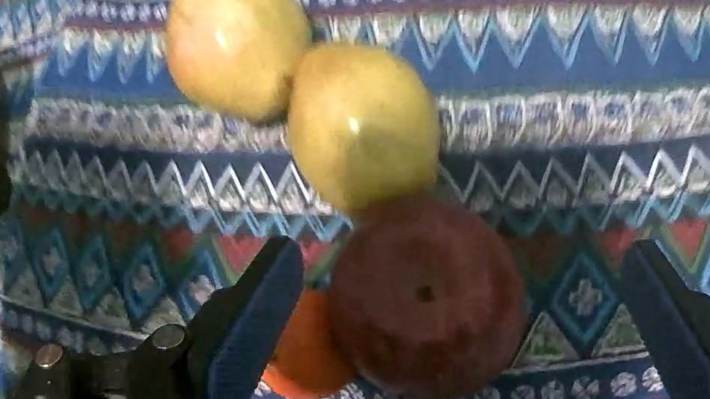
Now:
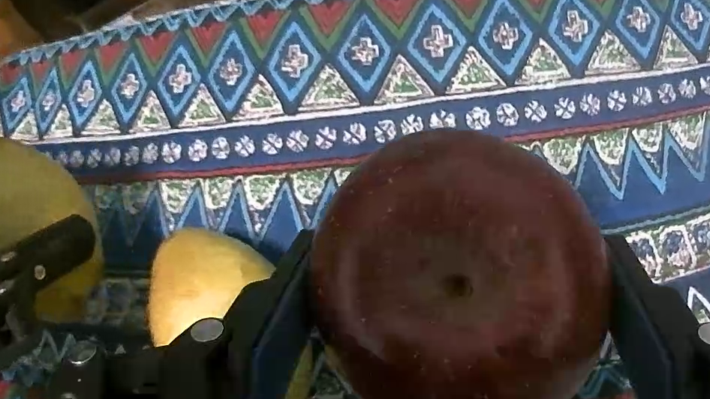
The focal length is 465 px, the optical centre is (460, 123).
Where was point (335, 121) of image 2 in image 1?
out of view
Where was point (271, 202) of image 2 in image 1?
[398, 37]
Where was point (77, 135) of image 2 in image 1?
out of view
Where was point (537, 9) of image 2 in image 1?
out of view
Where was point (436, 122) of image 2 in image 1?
out of view
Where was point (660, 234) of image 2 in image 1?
out of view
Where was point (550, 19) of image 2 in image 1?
out of view
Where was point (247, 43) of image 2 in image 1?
out of view
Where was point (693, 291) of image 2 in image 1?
out of view
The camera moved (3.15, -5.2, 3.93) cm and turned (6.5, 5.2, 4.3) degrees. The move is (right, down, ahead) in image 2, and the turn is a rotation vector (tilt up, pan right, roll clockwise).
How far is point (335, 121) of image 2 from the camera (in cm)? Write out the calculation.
Same point in image 1: out of view, so can't triangulate
Depth ≈ 21.9 cm
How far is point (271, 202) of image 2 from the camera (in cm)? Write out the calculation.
Same point in image 1: (398, 37)
Lens distortion: too large to triangulate
Depth ≈ 20.4 cm
